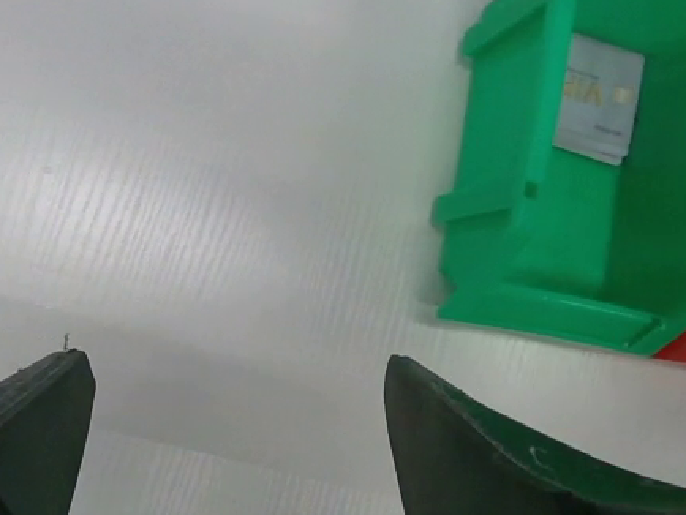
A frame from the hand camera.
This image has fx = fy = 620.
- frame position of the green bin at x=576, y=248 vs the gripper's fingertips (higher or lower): Higher.
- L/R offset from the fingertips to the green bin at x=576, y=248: 17.9 cm right.
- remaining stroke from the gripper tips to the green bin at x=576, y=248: 15.4 cm.
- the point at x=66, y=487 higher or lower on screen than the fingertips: Lower.
